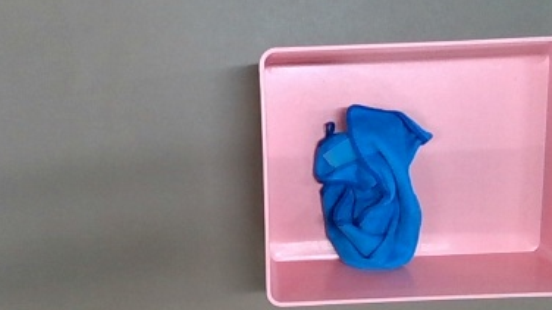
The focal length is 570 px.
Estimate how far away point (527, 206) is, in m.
0.613
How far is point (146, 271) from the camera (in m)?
0.637
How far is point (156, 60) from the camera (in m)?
0.597
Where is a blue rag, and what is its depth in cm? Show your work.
Pixel: (363, 162)
Opposite edges: (359, 266), (377, 108)
Apparent span = √((377 − 359)² + (266 − 108)²) = 159 px
Actual span ≈ 16.7 cm
Depth = focal length × actual span ÷ apparent span = 570 × 16.7 ÷ 159 = 59.9 cm
